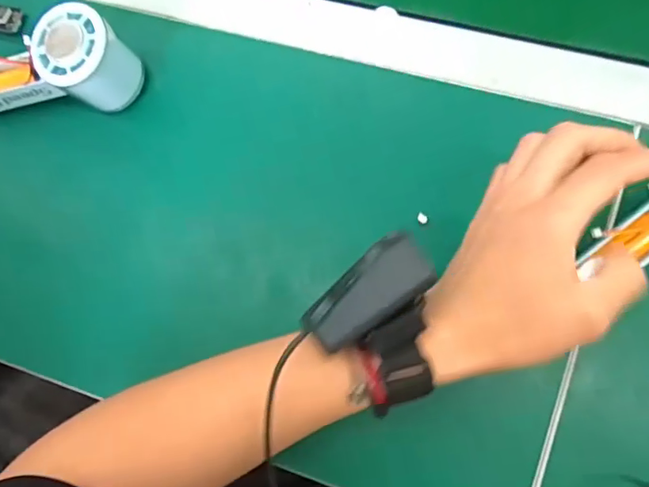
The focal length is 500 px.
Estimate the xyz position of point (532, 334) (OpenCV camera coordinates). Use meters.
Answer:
(0.101, 0.045, 0.249)

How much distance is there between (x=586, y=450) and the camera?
0.338 meters

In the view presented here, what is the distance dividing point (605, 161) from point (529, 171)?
0.114 ft

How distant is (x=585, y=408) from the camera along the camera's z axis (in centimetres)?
34.6

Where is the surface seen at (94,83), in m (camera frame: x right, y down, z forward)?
(-0.163, -0.113, 0.355)

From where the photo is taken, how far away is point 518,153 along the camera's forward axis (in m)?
0.289

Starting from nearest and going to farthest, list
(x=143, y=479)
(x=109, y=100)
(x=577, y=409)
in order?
1. (x=143, y=479)
2. (x=577, y=409)
3. (x=109, y=100)

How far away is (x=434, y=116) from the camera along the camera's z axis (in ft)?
1.218

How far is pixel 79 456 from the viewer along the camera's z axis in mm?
250

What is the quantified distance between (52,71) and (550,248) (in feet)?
1.092

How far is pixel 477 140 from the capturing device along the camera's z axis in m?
0.368

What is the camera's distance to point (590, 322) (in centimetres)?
24.5

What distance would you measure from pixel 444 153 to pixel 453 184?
23 millimetres

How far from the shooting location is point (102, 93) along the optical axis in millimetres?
366

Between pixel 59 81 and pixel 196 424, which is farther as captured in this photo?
pixel 59 81

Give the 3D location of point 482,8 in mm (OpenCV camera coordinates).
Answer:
(321, -480, 1083)

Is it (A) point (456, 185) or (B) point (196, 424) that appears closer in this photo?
(B) point (196, 424)

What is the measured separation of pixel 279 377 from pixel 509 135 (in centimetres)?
23.6

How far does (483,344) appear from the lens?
25.6cm

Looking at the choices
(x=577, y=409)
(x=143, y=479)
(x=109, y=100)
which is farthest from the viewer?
(x=109, y=100)

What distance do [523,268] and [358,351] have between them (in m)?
0.090

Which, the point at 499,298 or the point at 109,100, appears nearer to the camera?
the point at 499,298
